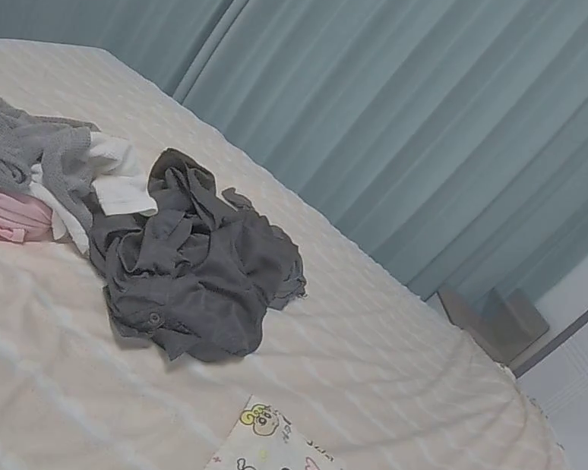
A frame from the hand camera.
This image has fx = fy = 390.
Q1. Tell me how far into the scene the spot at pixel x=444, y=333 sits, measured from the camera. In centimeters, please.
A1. It's 118.4 cm away.

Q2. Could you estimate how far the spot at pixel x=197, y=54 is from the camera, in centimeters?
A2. Close to 145.2 cm.

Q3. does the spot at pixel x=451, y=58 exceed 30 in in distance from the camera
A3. Yes

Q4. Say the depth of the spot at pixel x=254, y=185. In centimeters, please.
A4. About 109.7 cm.

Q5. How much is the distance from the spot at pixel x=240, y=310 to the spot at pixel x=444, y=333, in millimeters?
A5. 889 mm or so.

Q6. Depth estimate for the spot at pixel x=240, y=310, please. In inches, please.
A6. Somewhere near 20.5 in.

